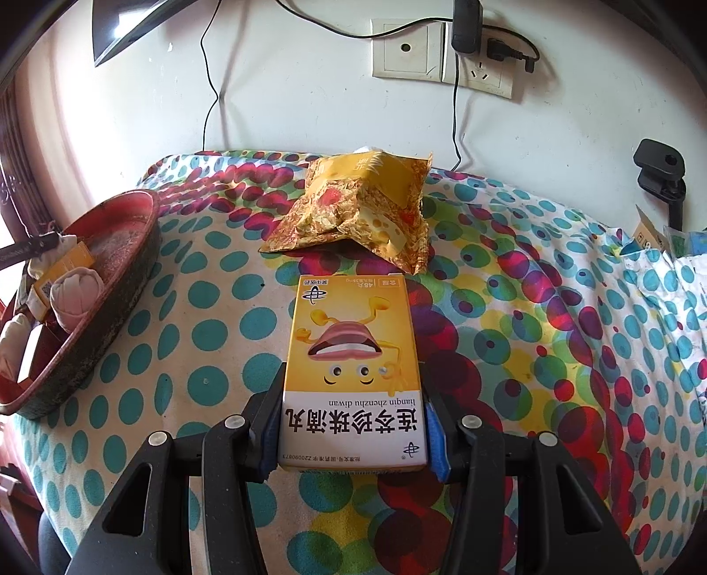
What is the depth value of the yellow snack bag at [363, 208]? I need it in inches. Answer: 6.6
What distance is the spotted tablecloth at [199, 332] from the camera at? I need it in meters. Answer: 0.154
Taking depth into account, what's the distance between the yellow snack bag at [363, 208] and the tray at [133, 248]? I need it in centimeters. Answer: 18.0
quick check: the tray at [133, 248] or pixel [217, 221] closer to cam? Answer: tray at [133, 248]
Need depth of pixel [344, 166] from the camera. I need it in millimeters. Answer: 189
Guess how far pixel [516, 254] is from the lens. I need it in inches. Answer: 7.5
